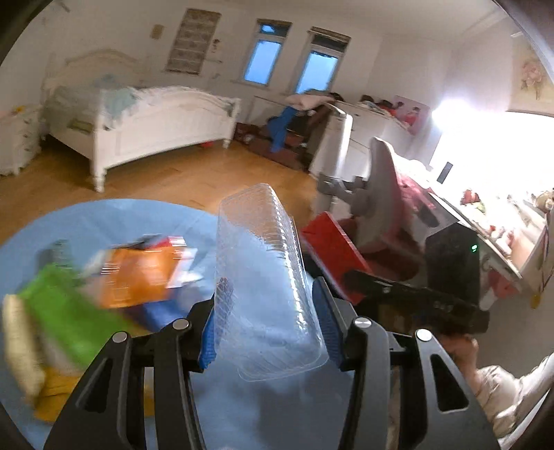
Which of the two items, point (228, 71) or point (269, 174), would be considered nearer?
point (269, 174)

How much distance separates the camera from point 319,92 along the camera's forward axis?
2.342 m

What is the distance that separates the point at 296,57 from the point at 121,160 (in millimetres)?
3090

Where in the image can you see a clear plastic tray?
(263, 277)

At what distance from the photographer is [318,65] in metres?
2.582

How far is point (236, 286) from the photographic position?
10.1 centimetres

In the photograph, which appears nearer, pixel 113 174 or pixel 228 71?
pixel 113 174

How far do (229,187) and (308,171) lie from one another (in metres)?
1.449

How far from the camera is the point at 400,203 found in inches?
21.81

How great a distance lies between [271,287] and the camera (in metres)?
0.099

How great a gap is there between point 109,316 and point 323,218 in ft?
0.763

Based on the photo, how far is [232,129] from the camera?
2606 mm

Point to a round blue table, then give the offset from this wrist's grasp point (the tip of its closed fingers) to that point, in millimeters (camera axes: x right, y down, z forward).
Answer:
(103, 222), offset (-254, -50, 119)

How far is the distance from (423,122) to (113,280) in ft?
9.194

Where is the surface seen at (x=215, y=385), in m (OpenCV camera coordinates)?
(-0.052, 0.142, 0.155)

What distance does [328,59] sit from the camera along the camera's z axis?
2.462 m

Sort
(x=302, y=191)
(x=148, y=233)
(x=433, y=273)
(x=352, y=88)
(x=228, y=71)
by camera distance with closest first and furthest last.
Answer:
(x=433, y=273) → (x=148, y=233) → (x=302, y=191) → (x=352, y=88) → (x=228, y=71)

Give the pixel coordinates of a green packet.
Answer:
(65, 311)

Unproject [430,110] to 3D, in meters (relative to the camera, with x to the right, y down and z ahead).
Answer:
(1.846, -1.401, 1.645)

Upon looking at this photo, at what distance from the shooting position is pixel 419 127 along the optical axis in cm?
180.7
